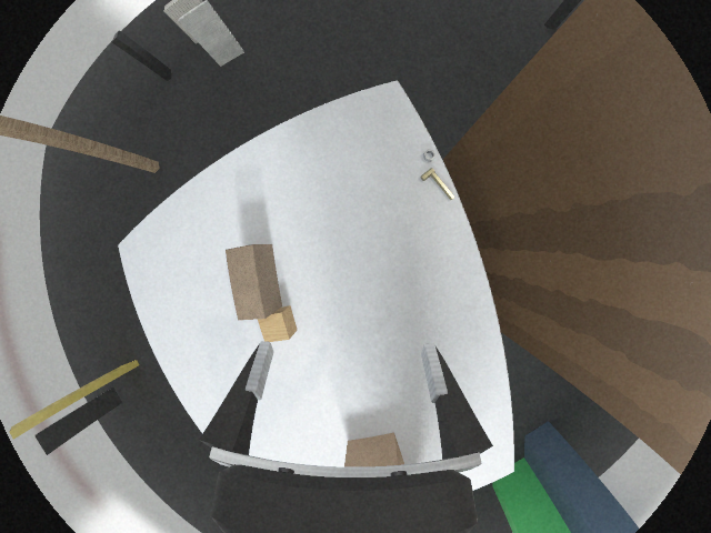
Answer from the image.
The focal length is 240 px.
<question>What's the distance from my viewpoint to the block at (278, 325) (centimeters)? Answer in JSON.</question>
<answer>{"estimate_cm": 24.3}</answer>
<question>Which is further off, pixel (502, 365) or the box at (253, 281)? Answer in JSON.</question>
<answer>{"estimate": "pixel (502, 365)"}</answer>
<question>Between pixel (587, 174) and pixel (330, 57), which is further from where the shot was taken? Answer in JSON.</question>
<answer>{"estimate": "pixel (330, 57)"}</answer>
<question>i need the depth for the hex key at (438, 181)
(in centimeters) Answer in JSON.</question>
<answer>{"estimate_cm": 24.4}</answer>
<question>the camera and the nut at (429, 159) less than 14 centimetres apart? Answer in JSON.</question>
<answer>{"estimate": false}</answer>
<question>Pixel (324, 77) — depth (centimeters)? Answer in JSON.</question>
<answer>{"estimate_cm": 99.9}</answer>
